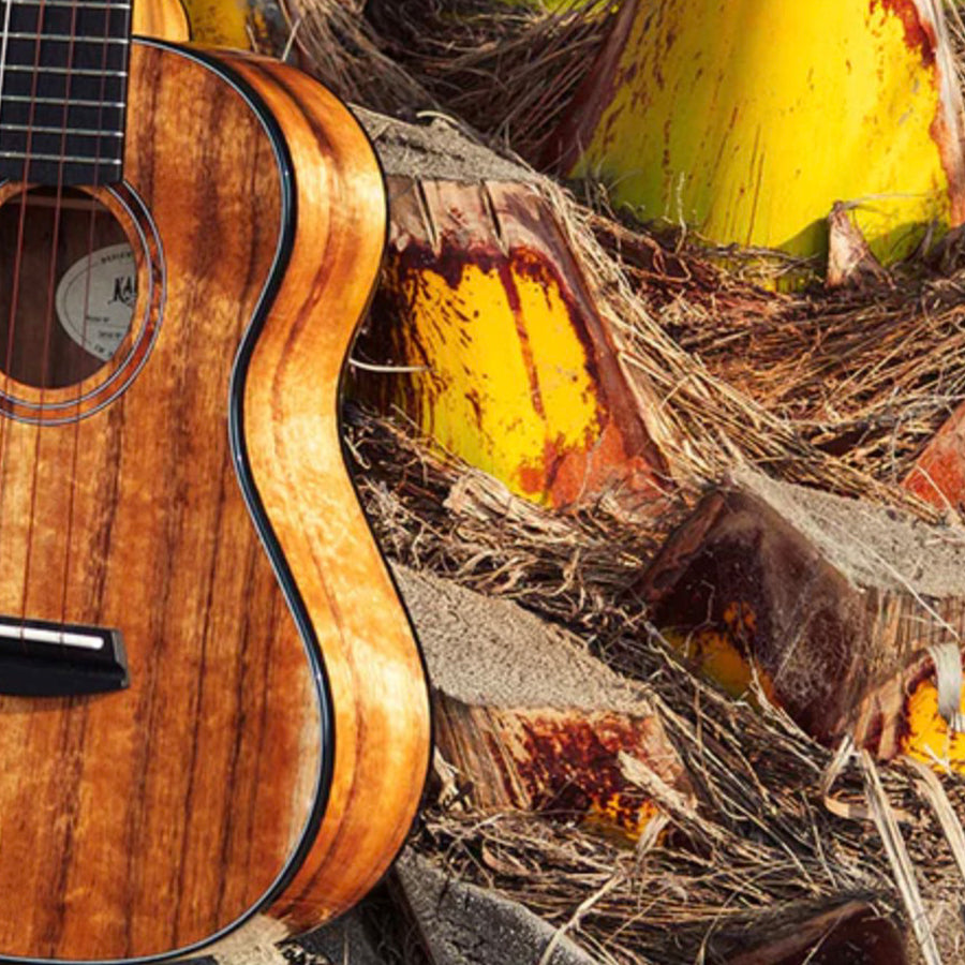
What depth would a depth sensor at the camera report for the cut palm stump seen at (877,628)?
0.798 m
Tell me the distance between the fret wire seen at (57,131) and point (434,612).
0.203 m
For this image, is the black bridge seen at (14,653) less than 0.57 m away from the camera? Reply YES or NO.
NO
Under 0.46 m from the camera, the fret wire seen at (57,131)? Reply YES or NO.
NO
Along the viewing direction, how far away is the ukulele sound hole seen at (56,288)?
0.877 m
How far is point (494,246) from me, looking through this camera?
0.876 m
